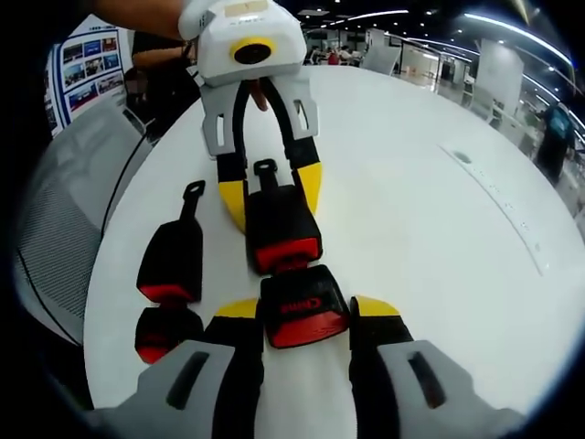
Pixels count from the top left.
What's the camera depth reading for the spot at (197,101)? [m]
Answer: 0.668m
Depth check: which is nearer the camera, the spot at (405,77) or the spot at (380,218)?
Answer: The spot at (380,218)
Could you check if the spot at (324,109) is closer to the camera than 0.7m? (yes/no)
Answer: Yes
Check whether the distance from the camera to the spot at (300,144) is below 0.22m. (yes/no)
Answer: Yes
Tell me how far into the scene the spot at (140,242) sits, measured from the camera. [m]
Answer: 0.165m
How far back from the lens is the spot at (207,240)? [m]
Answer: 0.164m
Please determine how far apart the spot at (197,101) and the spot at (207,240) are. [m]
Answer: 0.817m
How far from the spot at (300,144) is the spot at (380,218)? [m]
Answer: 0.098m
